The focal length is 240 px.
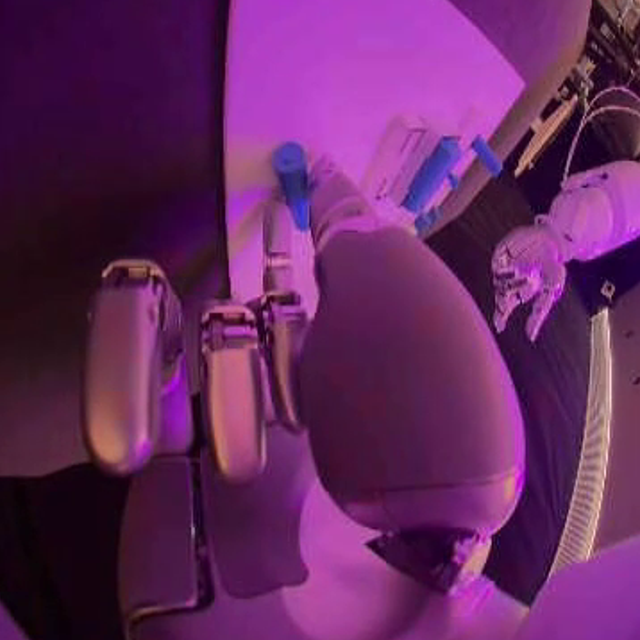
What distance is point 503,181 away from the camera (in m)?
1.301

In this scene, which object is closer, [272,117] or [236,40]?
[236,40]

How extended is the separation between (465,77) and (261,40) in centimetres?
17.5

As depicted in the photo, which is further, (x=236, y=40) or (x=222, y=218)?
(x=222, y=218)

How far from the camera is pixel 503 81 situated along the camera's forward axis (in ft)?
0.530

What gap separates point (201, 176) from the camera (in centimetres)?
8.8

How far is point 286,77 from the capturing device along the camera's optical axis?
0.241 feet

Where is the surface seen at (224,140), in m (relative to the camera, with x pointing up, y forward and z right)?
(0.058, 0.082, -0.040)

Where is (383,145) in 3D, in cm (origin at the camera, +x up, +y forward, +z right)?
(9.7, 14.6, 4.5)

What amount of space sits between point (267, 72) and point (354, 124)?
0.211 feet

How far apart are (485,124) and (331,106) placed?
265 millimetres

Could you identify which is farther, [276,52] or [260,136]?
[260,136]

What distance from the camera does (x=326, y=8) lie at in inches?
2.22

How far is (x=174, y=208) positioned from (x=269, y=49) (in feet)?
0.221

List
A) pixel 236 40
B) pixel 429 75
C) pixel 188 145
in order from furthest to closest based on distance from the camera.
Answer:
pixel 429 75, pixel 188 145, pixel 236 40

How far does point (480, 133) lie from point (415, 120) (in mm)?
191

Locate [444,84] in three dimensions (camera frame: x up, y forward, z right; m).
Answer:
(0.134, 0.125, 0.092)

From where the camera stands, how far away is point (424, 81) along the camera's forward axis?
0.114m

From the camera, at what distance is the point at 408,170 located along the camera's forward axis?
6.70 inches

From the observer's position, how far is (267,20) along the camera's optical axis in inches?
2.04

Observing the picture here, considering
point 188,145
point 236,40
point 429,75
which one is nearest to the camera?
point 236,40

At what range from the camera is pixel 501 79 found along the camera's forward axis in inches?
6.19

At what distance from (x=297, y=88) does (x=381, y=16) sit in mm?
48
